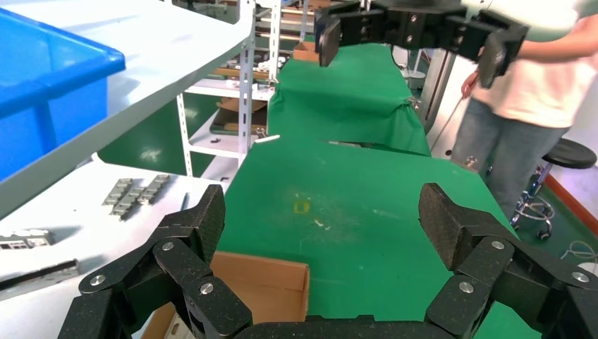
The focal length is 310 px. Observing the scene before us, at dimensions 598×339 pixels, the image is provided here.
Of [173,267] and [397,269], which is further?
[397,269]

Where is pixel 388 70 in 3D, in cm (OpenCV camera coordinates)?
(44.9, -51.5, 154.3)

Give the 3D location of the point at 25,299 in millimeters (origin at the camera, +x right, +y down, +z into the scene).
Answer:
(-480, 220, 533)

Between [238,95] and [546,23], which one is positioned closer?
[546,23]

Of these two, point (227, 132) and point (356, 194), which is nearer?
point (356, 194)

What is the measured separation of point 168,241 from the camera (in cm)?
11.0

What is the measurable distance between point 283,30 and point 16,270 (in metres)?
2.397

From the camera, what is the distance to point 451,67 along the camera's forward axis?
1.644 m

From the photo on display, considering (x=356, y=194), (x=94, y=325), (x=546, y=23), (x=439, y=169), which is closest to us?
(x=94, y=325)

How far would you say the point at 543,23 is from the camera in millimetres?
450

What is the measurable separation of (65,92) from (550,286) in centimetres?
28.5

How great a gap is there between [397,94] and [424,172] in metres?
0.590

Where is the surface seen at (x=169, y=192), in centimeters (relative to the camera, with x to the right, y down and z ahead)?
(-34.3, 5.1, 80.8)

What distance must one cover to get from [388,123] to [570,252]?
1.430m

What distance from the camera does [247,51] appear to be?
0.675 m

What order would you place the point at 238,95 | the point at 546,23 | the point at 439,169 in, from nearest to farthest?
the point at 546,23, the point at 439,169, the point at 238,95

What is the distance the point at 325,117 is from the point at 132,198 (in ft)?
2.609

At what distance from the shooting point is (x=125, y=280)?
94 millimetres

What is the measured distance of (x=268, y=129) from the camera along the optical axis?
1342 mm

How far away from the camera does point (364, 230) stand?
0.586 m

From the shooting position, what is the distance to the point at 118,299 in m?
0.092

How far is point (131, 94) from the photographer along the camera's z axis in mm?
333

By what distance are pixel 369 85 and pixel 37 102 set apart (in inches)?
49.76
